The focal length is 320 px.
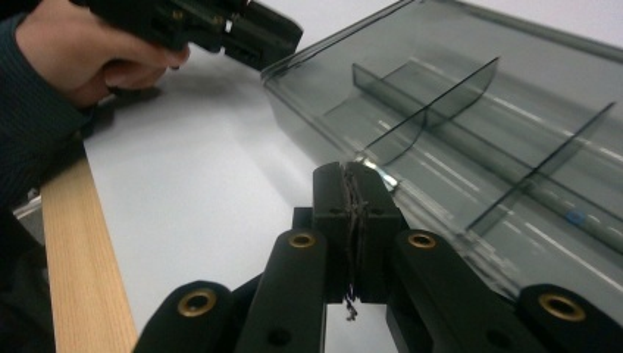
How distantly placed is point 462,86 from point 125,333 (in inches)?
8.74

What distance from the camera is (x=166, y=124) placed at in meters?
0.239

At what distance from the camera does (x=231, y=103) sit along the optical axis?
0.241m

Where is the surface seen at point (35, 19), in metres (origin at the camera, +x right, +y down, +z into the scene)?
(-0.164, -0.094, 0.189)

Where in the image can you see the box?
[454, 116]

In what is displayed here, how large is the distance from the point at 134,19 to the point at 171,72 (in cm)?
11.7

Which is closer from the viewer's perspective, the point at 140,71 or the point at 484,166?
the point at 484,166

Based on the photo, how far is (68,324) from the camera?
0.175 metres

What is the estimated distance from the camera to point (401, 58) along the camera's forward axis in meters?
0.224

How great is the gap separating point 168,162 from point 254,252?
98mm

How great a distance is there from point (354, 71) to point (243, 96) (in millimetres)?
90

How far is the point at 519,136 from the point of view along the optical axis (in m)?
0.174

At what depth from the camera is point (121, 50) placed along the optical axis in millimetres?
192

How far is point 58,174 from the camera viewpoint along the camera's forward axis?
251 mm

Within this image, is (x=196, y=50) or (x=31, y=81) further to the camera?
(x=196, y=50)

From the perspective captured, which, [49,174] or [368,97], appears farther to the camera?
[49,174]

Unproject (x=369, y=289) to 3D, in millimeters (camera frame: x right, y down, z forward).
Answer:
(15, 28, 79)

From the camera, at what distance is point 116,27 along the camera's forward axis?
0.605 feet
